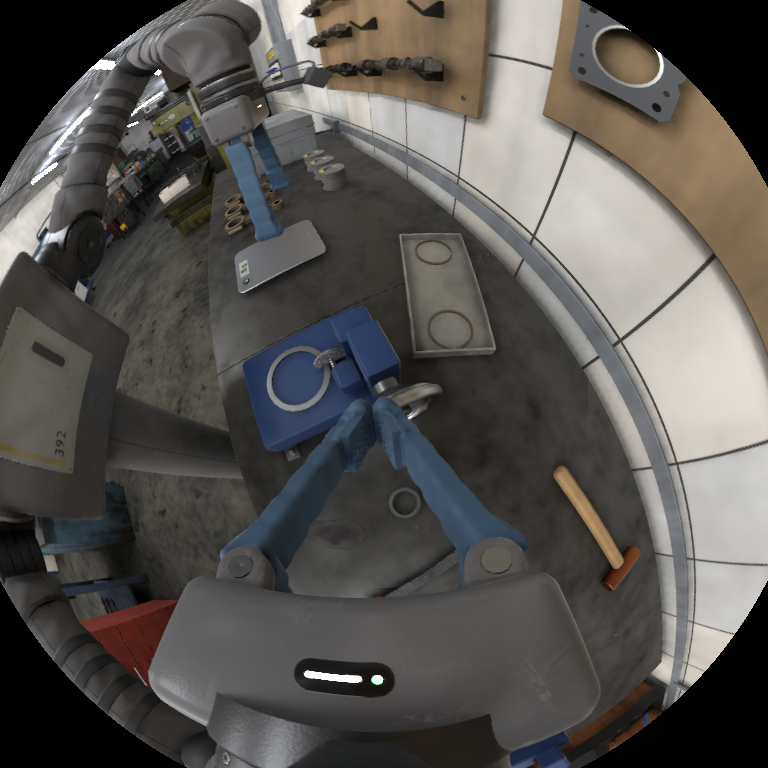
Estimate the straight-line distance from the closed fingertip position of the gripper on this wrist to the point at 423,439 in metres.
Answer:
0.06

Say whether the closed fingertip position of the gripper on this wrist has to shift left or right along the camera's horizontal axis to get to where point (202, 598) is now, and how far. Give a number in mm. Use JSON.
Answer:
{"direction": "left", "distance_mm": 39}

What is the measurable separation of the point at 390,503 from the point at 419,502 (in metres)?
0.04

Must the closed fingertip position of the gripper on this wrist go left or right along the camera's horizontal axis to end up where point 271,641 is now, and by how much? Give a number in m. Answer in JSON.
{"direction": "left", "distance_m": 0.017}

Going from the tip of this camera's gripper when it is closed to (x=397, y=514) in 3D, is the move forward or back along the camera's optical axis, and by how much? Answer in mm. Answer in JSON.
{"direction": "forward", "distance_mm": 167}

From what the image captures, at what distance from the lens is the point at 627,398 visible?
0.31 metres

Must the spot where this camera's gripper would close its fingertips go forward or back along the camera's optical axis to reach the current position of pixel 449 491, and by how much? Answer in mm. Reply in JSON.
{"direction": "back", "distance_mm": 85}

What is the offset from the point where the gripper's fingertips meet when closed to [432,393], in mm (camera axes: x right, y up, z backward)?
(54, 14, -78)

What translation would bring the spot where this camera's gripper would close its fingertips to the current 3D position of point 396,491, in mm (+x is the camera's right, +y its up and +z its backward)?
(24, -132, -178)

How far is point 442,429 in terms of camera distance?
1.270ft

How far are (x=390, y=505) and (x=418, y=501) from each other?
0.04 metres

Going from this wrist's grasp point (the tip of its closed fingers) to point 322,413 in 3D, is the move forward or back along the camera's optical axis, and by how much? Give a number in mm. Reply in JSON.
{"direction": "forward", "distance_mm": 181}

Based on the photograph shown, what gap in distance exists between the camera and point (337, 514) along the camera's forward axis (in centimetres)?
35.4

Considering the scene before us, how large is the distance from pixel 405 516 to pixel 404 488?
42mm

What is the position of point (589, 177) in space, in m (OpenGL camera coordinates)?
(0.296, 0.297, -0.203)

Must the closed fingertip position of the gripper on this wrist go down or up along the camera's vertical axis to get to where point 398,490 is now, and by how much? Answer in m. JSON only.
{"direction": "down", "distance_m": 0.130}

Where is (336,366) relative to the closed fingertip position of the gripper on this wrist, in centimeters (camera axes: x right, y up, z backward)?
(-5.8, 4.7, -17.0)

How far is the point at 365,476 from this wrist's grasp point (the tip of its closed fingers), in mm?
228

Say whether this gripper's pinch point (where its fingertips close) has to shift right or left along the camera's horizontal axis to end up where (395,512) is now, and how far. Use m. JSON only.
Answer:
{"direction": "right", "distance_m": 0.023}

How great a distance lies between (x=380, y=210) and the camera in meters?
0.57
